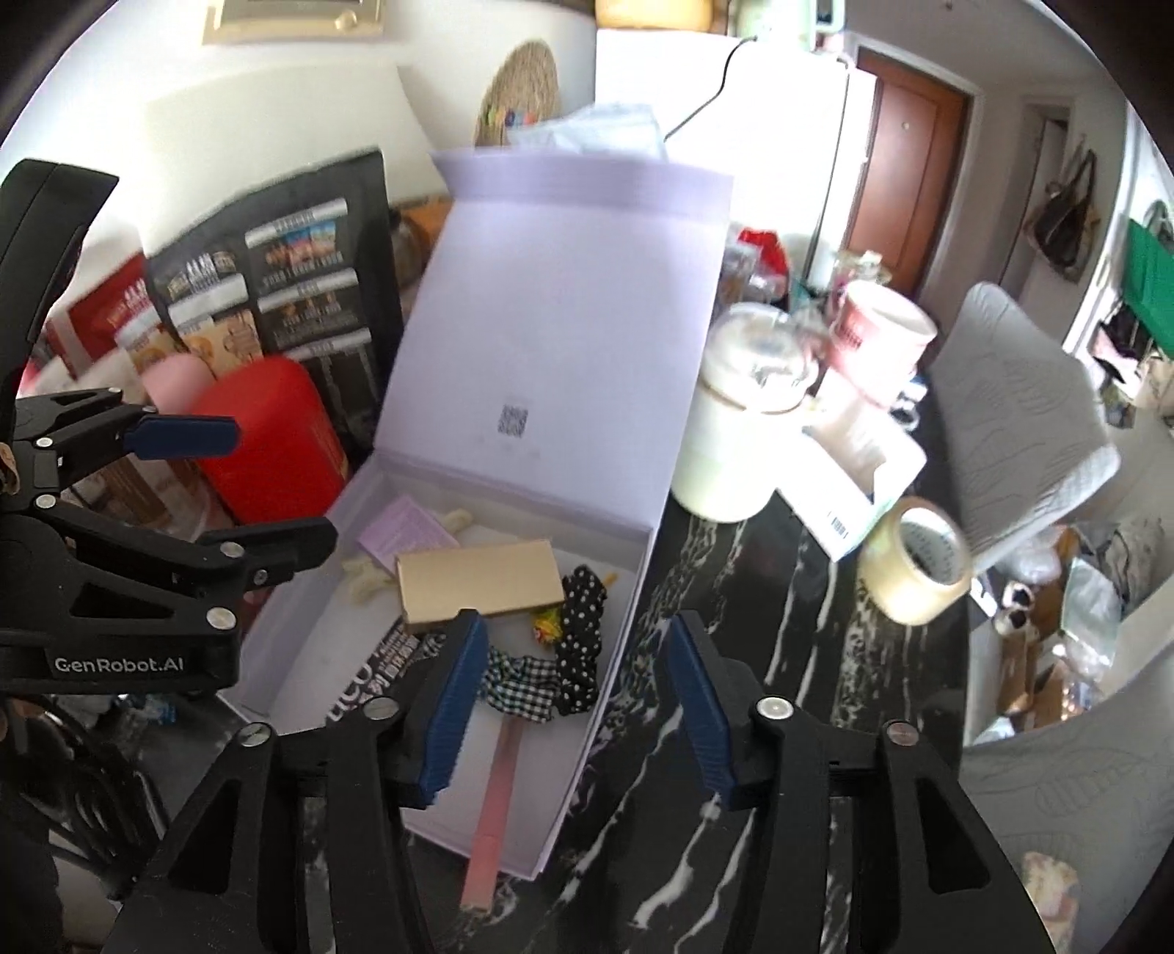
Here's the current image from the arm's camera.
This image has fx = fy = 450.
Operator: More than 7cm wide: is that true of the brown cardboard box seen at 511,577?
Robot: no
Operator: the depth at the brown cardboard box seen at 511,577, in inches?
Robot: 10.7
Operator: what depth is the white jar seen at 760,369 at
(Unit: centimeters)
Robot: 25.0
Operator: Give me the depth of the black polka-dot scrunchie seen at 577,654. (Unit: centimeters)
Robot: 25.1
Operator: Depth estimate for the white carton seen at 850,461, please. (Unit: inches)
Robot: 12.4
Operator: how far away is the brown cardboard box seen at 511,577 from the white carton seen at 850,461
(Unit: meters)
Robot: 0.274
